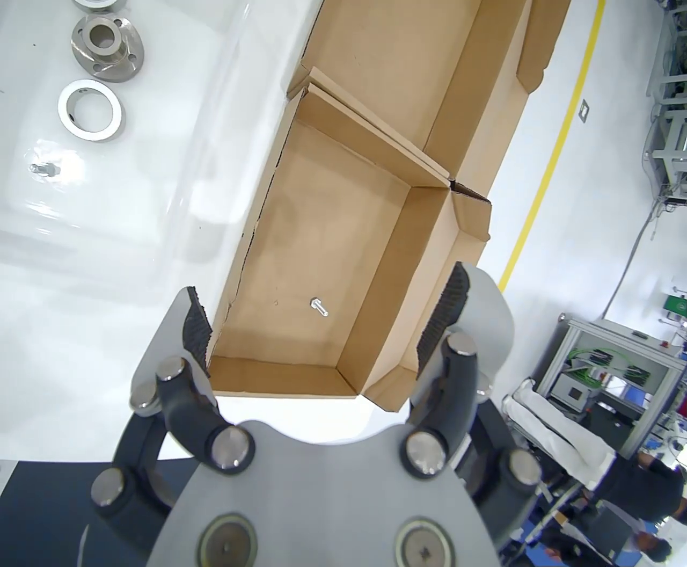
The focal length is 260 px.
Prompt: Find the real distance, not the image one, between the surface at (349, 291) and the surface at (299, 81).
Response: 26.2 centimeters

Prompt: Find the real distance, not the image one, between the surface at (94, 435) and the surface at (177, 29).
Response: 45.2 centimeters

Prompt: Find the real distance, not the image one, between the surface at (307, 378) and the surface at (341, 185).
Response: 26.5 centimeters

Prompt: What's the depth of the surface at (307, 378) in this frame?
Response: 36.0 centimeters

Prompt: please estimate depth for the surface at (94, 435)
Response: 29.7 centimeters

Prompt: 30 centimeters — is the surface at (349, 291) closer than that to the camera? (yes/no)
Response: No

Prompt: How far does the camera sit from the surface at (177, 29)?
Response: 22.3 centimeters

